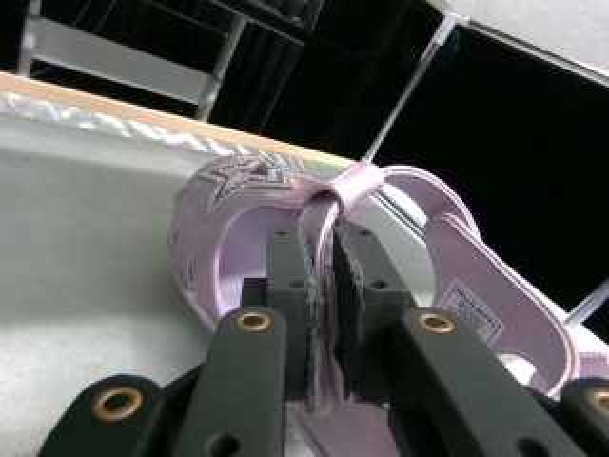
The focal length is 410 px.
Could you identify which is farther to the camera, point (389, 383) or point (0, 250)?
point (0, 250)

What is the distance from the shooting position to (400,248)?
14.74 inches

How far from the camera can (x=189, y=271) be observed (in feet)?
0.484

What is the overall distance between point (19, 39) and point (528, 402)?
73.31 inches

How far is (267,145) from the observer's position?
438mm

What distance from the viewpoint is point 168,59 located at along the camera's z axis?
183.5 centimetres

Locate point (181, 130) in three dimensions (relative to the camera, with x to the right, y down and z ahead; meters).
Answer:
(-0.106, -0.084, 0.350)

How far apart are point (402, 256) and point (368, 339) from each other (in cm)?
29.3

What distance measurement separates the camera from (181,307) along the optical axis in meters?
0.185

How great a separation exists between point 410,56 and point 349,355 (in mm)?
1607

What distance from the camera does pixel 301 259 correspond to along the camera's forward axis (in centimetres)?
9.0

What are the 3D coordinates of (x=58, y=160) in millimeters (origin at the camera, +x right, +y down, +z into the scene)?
(-143, -39, 230)

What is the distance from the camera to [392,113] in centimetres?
47.1

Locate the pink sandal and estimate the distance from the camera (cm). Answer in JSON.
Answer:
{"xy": [238, 204], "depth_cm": 13.6}

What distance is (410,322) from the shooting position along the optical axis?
72mm

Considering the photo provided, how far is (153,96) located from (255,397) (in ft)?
6.576

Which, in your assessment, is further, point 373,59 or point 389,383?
point 373,59

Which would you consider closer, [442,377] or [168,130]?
[442,377]
